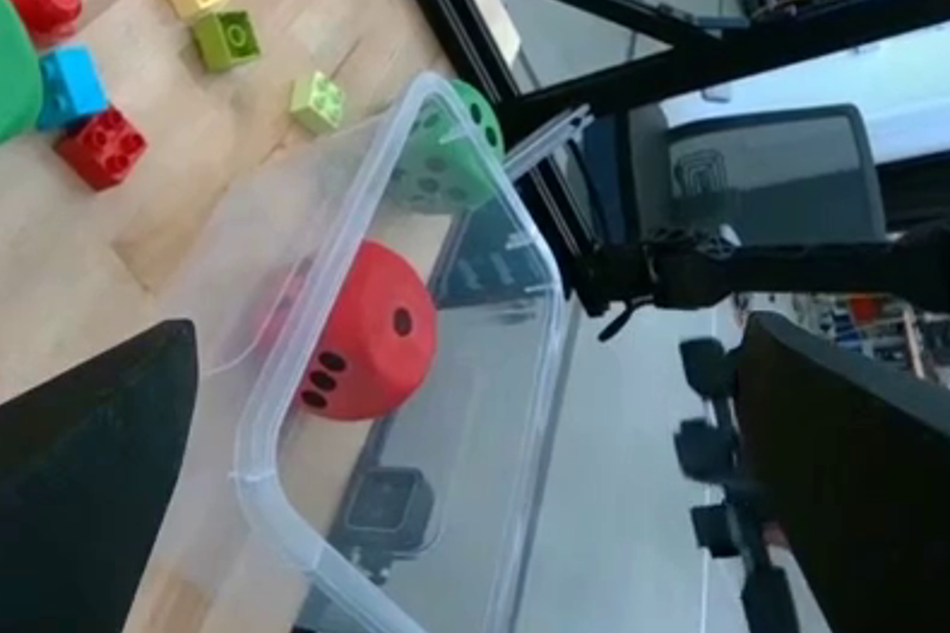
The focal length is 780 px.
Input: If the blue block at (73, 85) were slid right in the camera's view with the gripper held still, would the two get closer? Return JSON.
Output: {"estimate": "yes"}
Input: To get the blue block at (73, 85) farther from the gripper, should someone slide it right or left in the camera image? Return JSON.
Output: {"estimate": "left"}
